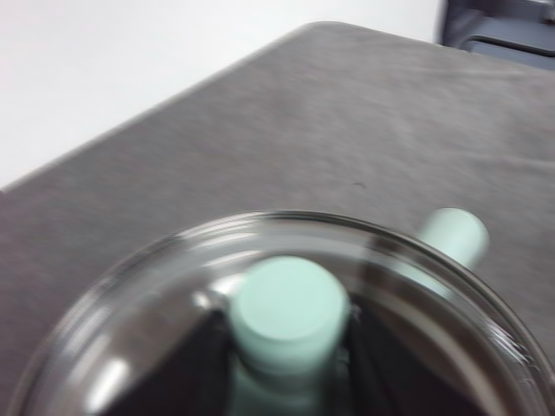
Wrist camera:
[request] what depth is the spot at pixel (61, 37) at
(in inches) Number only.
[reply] 18.7
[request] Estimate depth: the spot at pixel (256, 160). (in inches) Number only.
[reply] 20.2
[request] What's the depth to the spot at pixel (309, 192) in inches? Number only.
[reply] 18.5
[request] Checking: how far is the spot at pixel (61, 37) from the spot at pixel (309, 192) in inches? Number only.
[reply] 11.5
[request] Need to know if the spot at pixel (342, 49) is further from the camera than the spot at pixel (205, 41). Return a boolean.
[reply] True
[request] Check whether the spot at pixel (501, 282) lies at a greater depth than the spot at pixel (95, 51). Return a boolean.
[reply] False
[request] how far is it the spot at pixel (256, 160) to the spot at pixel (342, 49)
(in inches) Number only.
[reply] 12.5
